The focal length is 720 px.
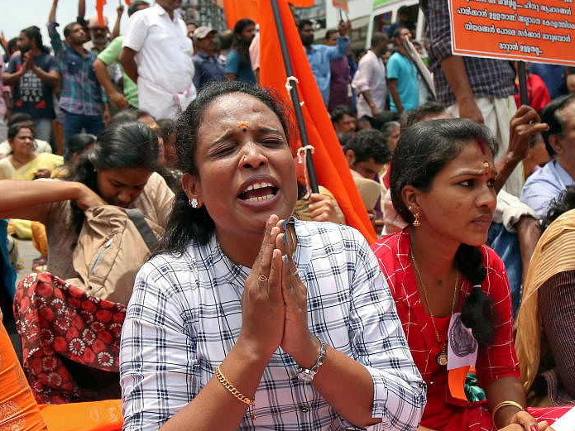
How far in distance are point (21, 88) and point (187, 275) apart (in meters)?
7.62

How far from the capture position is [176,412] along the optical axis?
1.65 meters

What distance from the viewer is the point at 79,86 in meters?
7.82

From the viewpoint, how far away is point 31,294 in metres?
2.63

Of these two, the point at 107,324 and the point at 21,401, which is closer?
the point at 21,401

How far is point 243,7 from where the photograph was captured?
916 centimetres

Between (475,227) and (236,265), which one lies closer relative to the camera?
(236,265)

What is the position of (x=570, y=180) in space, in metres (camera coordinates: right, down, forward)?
(1.53, -0.19, 3.92)

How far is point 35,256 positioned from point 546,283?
5408 millimetres

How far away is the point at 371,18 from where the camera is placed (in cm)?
1469

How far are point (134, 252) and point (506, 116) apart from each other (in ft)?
7.88

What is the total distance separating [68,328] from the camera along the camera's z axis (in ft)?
8.80

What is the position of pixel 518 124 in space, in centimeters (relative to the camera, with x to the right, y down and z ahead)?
(105, -41, 328)

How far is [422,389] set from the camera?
1834 mm

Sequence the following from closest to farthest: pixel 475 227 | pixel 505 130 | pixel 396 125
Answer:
1. pixel 475 227
2. pixel 505 130
3. pixel 396 125

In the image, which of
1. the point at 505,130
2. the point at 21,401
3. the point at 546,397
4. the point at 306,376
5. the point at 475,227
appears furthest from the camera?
the point at 505,130

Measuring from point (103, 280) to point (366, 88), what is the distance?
25.0ft

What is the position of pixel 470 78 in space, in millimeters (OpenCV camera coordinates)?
(1044, -785, 4123)

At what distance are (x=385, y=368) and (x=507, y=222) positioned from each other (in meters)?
1.91

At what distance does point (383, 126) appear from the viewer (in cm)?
743

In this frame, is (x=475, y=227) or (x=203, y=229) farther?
(x=475, y=227)

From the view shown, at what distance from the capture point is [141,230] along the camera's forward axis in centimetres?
306

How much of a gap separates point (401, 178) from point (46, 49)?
7510 millimetres
